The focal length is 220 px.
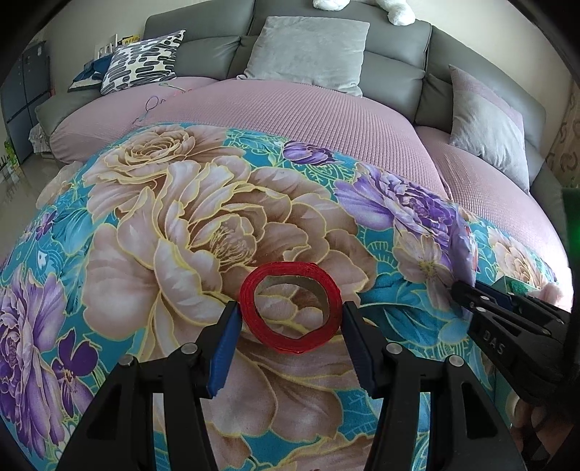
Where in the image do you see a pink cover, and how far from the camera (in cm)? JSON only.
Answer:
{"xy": [290, 120], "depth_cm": 35.7}

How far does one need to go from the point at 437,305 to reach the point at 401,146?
0.33 metres

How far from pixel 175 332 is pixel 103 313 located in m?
0.07

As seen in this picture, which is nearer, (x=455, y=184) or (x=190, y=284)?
(x=190, y=284)

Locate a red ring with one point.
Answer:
(290, 308)

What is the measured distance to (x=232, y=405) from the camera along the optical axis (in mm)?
113

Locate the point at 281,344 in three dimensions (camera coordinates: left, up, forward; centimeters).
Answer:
(0.4, -4.7, 10.4)

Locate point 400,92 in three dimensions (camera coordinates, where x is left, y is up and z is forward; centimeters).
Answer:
(-41.6, 58.2, 59.9)

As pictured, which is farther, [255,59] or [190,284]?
[255,59]

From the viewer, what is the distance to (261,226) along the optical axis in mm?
196

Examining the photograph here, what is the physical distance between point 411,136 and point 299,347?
21.78 inches

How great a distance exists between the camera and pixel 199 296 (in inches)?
5.92

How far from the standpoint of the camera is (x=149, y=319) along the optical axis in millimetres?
136

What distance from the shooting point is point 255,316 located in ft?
0.36

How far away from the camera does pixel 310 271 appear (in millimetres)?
129

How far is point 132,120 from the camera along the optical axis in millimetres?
427

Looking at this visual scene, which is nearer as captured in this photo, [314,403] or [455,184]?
[314,403]

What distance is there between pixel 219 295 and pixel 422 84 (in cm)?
98.5

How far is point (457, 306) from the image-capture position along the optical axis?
0.17 metres
